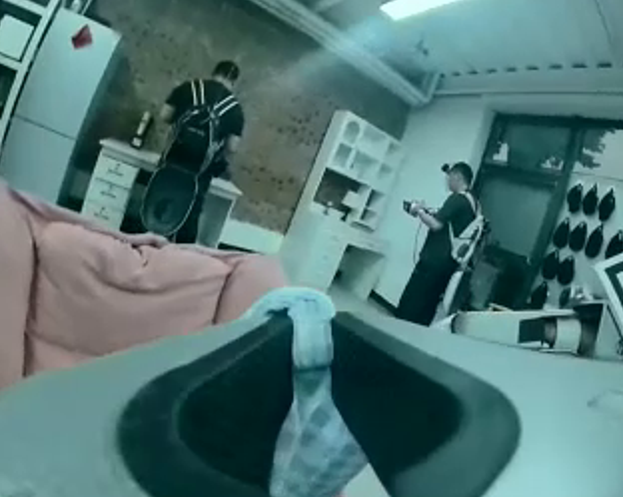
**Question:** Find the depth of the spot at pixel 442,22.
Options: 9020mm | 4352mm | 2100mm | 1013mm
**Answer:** 2100mm

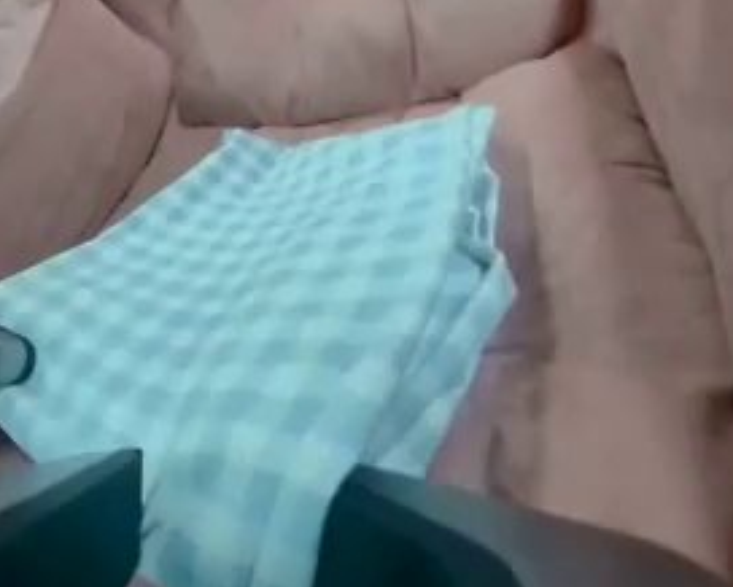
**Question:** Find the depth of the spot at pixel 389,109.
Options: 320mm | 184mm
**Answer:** 320mm

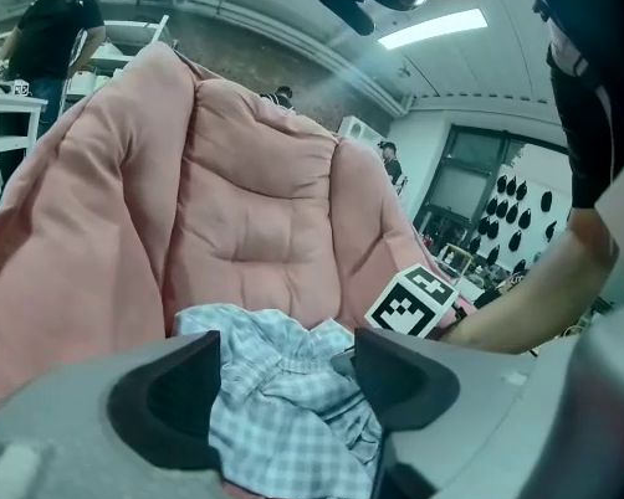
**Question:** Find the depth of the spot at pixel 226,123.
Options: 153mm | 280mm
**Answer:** 280mm

